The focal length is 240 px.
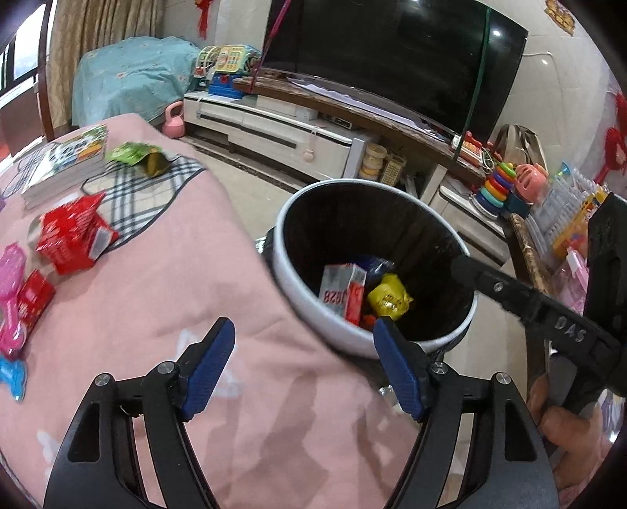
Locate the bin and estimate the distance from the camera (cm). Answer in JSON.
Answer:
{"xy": [301, 309], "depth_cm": 16.2}

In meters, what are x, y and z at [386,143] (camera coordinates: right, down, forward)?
(0.394, -0.528, 0.986)

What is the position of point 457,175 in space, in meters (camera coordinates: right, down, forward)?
(0.650, -0.340, 0.818)

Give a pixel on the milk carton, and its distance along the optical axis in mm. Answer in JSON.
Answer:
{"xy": [341, 292], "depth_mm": 282}

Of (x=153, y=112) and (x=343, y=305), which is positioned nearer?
(x=343, y=305)

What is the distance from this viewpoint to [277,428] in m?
0.118

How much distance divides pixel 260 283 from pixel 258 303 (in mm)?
16

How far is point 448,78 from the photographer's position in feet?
2.126

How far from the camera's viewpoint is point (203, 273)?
17.9cm

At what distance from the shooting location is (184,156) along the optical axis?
0.288 metres

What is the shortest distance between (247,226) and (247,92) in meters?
0.708

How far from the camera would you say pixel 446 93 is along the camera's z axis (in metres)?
0.703

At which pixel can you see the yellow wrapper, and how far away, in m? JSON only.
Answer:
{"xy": [388, 301], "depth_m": 0.272}

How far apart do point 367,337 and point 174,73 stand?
173.3 cm

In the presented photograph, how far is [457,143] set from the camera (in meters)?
0.750

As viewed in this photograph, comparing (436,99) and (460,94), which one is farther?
(436,99)

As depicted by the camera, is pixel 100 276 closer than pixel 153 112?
Yes

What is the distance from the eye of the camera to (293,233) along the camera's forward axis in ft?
0.772

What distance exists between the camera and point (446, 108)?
74.5 cm

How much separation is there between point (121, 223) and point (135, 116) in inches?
16.59
